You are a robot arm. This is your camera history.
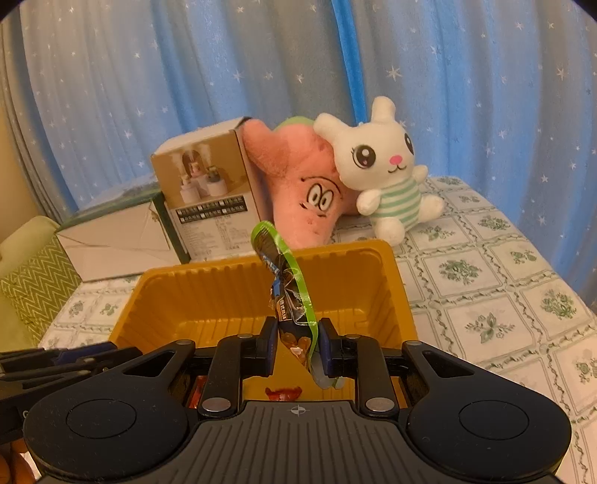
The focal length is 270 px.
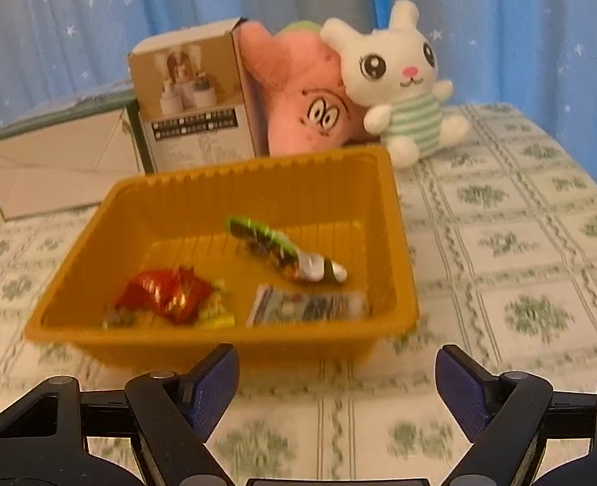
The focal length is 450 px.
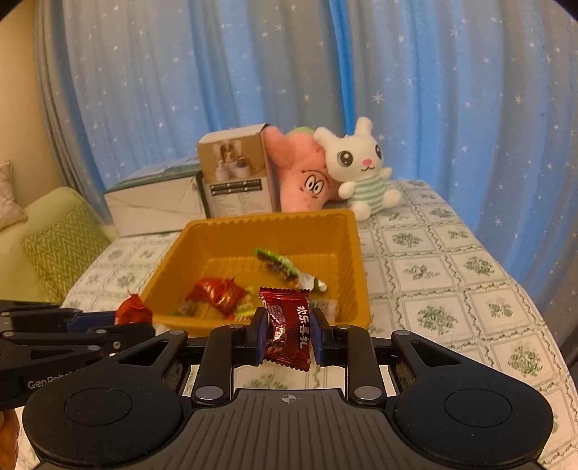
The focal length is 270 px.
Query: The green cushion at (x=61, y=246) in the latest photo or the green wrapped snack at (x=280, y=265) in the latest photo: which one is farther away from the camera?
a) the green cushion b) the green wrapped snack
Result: a
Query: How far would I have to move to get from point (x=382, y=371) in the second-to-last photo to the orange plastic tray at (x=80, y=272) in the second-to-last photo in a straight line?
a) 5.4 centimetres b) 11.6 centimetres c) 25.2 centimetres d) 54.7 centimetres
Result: c
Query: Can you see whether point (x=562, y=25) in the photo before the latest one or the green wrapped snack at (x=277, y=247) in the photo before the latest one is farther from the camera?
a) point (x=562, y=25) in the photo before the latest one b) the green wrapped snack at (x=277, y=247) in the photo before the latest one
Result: a
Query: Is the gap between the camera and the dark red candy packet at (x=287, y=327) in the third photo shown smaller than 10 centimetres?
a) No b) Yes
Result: a
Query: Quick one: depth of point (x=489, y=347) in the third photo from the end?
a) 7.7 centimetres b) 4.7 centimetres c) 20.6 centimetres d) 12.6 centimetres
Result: c
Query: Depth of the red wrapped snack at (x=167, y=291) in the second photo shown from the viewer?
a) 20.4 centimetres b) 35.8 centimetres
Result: b
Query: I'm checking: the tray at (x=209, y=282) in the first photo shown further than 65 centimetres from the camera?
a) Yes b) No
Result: b
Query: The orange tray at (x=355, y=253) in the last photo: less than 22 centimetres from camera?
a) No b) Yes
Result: a
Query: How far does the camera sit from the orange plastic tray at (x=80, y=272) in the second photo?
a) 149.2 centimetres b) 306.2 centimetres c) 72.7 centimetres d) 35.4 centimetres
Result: d
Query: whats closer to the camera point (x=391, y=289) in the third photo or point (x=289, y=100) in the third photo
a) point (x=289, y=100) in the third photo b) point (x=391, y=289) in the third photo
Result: b
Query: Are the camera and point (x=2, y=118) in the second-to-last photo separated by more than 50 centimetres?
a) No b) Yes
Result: b
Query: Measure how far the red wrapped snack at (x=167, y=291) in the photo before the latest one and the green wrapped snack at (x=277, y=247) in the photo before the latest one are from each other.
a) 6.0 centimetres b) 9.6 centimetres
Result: b
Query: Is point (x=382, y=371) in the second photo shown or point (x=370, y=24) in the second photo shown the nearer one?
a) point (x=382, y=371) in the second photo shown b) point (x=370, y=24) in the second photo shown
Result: a
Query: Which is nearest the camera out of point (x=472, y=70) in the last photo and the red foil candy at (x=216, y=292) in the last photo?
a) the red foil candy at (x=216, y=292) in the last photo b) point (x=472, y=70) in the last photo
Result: a
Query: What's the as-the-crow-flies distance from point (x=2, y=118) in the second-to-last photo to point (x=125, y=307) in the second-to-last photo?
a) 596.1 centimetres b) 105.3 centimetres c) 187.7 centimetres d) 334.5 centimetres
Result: b
